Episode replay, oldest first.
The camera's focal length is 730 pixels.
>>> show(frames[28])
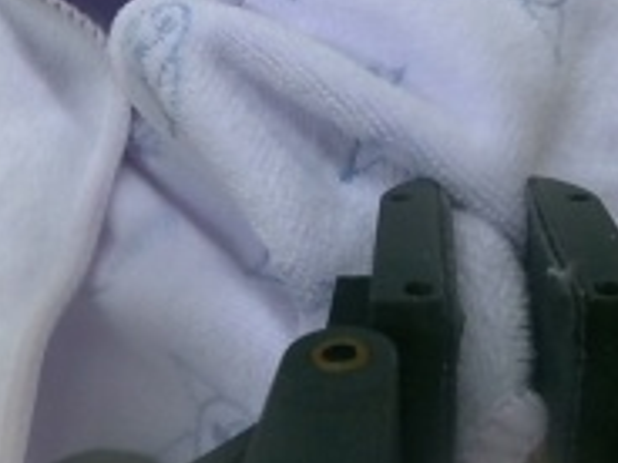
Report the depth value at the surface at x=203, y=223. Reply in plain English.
Along the camera's viewing axis, the surface at x=203, y=223 is 13.6 centimeters out.
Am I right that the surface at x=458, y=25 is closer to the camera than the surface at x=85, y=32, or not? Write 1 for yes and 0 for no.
1
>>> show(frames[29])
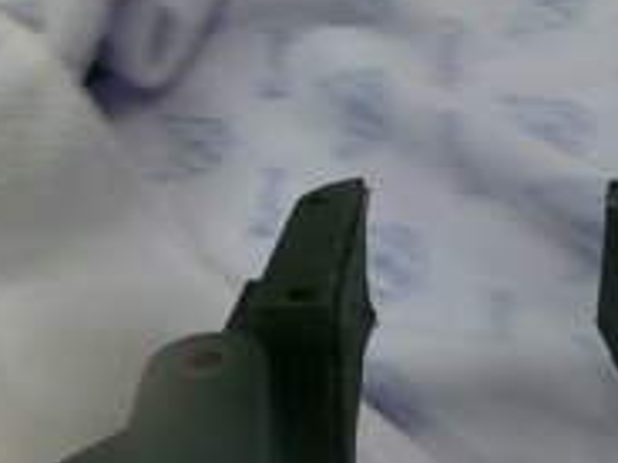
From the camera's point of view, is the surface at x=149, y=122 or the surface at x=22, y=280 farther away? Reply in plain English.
Looking at the surface at x=22, y=280 and the surface at x=149, y=122, the one further back is the surface at x=149, y=122.
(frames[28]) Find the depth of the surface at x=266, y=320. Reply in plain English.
Measured from the camera, the surface at x=266, y=320 is 12.0 centimeters away.
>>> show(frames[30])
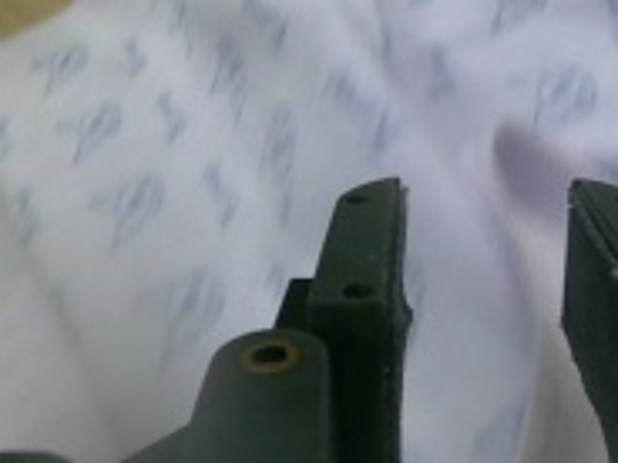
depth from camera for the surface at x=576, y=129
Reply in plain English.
Relative to the camera, the surface at x=576, y=129 sits at a depth of 21.1 centimeters.
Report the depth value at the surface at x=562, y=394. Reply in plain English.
The scene depth at the surface at x=562, y=394 is 16.8 centimeters.
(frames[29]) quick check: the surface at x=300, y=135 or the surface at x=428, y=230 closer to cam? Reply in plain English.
Between the surface at x=300, y=135 and the surface at x=428, y=230, the lens is nearest to the surface at x=428, y=230.
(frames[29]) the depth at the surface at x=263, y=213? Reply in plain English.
The camera is separated from the surface at x=263, y=213 by 22.2 centimeters.
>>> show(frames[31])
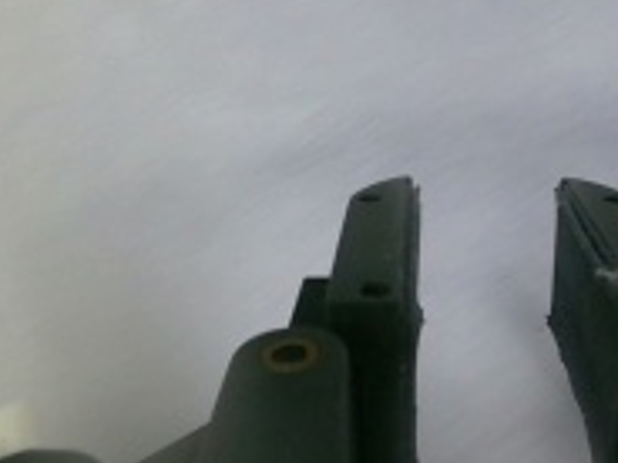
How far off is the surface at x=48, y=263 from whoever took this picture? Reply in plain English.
Relative to the camera, the surface at x=48, y=263 sits at a depth of 20.0 centimeters.
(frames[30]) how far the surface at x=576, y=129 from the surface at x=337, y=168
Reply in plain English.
Going straight from the surface at x=576, y=129 to the surface at x=337, y=168 covers 7.6 centimeters.
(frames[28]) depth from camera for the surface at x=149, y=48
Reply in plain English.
The estimated depth of the surface at x=149, y=48 from the camera is 13.1 centimeters.
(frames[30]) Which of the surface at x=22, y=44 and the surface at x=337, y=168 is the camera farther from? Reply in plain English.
Between the surface at x=337, y=168 and the surface at x=22, y=44, the one that lies farther from the camera is the surface at x=22, y=44.
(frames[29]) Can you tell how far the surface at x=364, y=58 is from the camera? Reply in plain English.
The estimated depth of the surface at x=364, y=58 from the camera is 24.3 centimeters.
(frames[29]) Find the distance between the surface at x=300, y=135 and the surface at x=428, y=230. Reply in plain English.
The vector from the surface at x=300, y=135 to the surface at x=428, y=230 has a length of 6.0 centimeters.
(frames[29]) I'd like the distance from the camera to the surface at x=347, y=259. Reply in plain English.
Along the camera's viewing axis, the surface at x=347, y=259 is 8.4 centimeters out.
